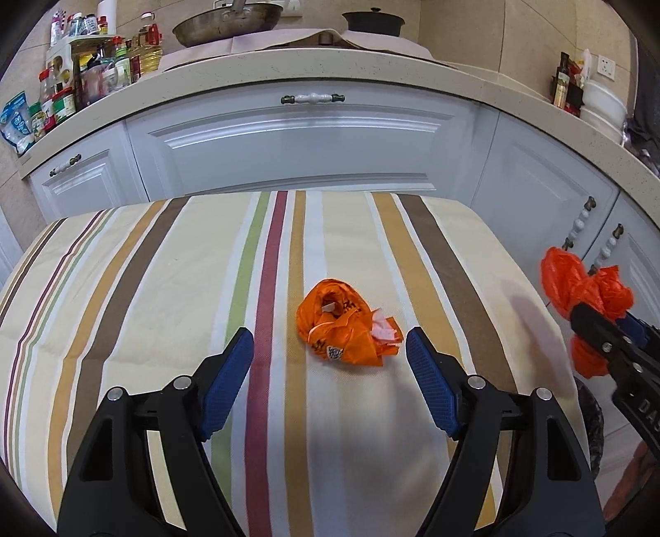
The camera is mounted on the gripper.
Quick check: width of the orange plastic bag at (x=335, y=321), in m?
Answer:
That'd be about 0.051 m.
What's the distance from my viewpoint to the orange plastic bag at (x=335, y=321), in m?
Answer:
It's about 0.129 m away.
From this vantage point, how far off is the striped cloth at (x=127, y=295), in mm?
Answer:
The camera is 167 mm from the striped cloth at (x=127, y=295).
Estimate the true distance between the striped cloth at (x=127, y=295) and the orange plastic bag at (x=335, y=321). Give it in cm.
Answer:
Looks like 18.2 cm.
